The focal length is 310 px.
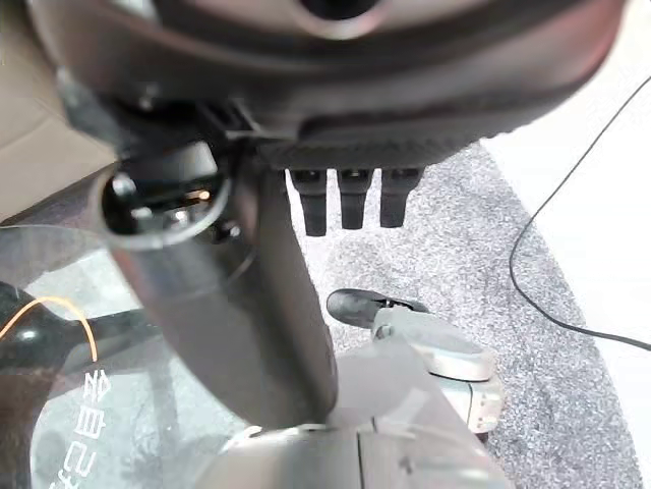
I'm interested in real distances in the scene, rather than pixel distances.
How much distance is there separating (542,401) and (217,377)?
1.849 feet

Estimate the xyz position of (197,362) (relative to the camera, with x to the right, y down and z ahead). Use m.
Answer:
(-0.031, 0.027, 0.076)

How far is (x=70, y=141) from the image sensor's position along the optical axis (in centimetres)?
53.2

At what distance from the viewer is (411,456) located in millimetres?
103

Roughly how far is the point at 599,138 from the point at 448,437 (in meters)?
0.662

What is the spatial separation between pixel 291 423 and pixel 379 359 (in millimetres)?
82

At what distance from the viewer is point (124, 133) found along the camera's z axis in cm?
5.3

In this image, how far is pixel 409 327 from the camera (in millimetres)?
271

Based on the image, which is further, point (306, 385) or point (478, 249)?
point (478, 249)

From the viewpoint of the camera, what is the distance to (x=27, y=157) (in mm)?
526

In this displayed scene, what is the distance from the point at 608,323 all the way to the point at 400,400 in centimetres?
53.5

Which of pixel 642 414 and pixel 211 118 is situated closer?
pixel 211 118

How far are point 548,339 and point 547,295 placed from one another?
2.73 inches

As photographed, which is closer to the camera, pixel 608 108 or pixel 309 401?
pixel 309 401

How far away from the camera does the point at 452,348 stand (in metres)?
0.234

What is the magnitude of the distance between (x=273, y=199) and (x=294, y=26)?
0.114 feet

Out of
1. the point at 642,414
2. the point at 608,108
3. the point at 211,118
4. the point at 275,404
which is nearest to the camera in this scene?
the point at 211,118

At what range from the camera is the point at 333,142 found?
0.199 ft

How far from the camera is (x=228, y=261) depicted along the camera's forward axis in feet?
0.204

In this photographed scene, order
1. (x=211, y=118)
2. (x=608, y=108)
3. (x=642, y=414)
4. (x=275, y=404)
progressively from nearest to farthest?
(x=211, y=118) < (x=275, y=404) < (x=642, y=414) < (x=608, y=108)

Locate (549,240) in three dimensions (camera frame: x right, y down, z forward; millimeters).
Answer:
(380, -21, 514)

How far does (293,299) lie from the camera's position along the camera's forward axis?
80 millimetres

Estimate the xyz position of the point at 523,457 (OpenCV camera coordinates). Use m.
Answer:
(0.300, 0.306, 0.456)
